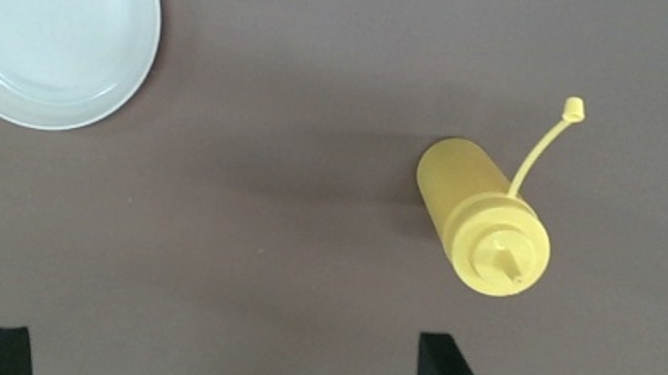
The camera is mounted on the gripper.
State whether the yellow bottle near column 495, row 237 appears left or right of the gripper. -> right
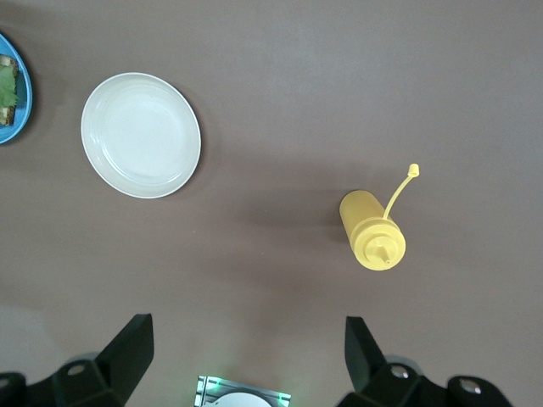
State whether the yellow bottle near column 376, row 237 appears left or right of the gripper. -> right
